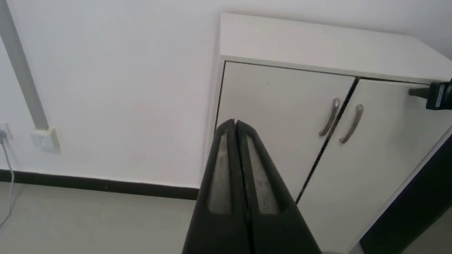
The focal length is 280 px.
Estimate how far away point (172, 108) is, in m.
0.74
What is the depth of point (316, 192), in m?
0.60
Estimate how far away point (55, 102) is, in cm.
73.3
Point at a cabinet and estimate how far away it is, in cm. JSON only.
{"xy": [323, 50], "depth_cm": 46.4}
